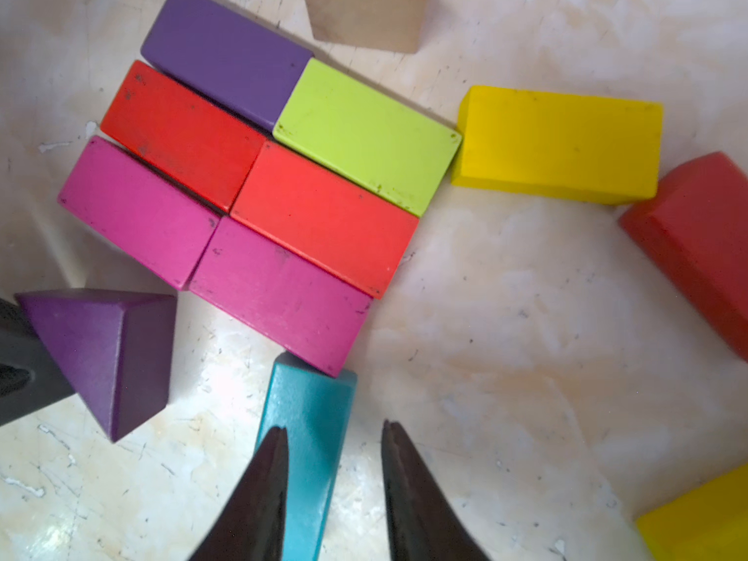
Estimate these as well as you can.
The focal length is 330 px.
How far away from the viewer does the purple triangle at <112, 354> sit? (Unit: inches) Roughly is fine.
about 4 in

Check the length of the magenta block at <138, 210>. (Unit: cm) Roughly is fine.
about 6 cm

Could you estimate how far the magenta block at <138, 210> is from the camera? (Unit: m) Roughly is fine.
about 0.12 m

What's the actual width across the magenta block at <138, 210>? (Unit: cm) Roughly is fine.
about 3 cm

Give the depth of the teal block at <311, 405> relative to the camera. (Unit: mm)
about 114 mm

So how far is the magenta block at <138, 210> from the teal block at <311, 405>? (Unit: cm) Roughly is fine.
about 9 cm

